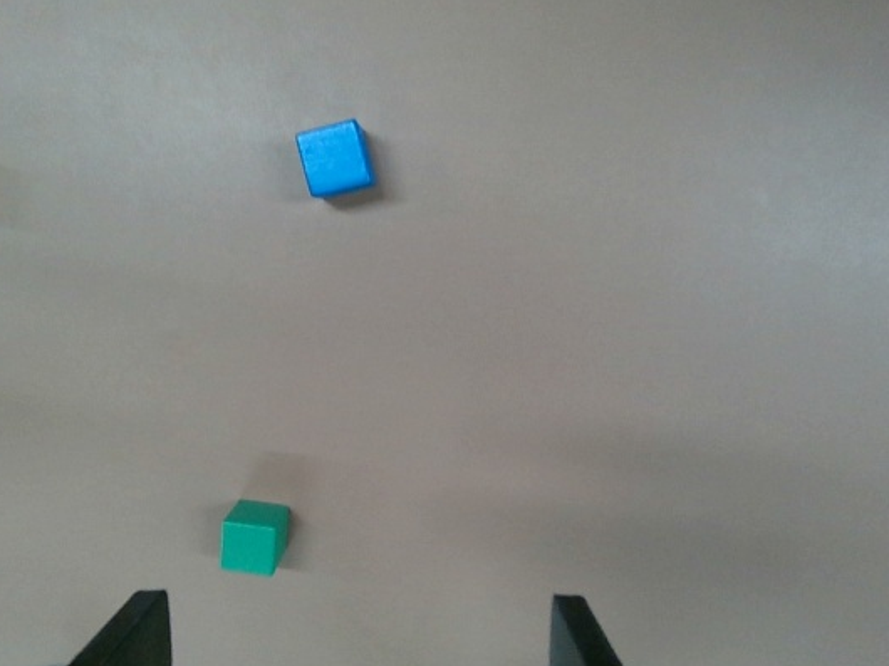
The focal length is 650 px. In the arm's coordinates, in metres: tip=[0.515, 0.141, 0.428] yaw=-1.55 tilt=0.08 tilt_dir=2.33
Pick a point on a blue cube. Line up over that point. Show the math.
Blue cube: pixel (332, 150)
Where the gripper would land: (422, 361)
Error right in the picture ≈ -0.065 m
Error up in the picture ≈ 0.171 m
Picture right, in the arm's axes = (cos(yaw), sin(yaw)) = (cos(-1.55), sin(-1.55)) = (0.021, -1.000)
Picture up, in the arm's axes = (-sin(yaw), cos(yaw)) = (1.000, 0.021)
Move = error right · picture right + error up · picture up = -0.065 · (0.021, -1.000) + 0.171 · (1.000, 0.021) = (0.170, 0.069) m
Goal = tip + move = (0.515, 0.141) + (0.170, 0.069) = (0.685, 0.210) m
Length of the move = √(0.170² + 0.069²) = 0.183 m
Already lined up (within 0.02 m)? 0.183 ≥ 0.02, so no
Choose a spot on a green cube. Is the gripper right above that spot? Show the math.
Green cube: pixel (255, 527)
Where the gripper would land: (422, 361)
Error right in the picture ≈ -0.142 m
Error up in the picture ≈ -0.135 m
Picture right, in the arm's axes = (cos(yaw), sin(yaw)) = (cos(-1.55), sin(-1.55)) = (0.021, -1.000)
Picture up, in the arm's axes = (-sin(yaw), cos(yaw)) = (1.000, 0.021)
Move = error right · picture right + error up · picture up = -0.142 · (0.021, -1.000) + (-0.135) · (1.000, 0.021) = (-0.138, 0.139) m
Goal = tip + move = (0.515, 0.141) + (-0.138, 0.139) = (0.377, 0.280) m
Length of the move = √((-0.138)² + 0.139²) = 0.196 m
Lined up (within 0.02 m)? 0.196 ≥ 0.02, so no
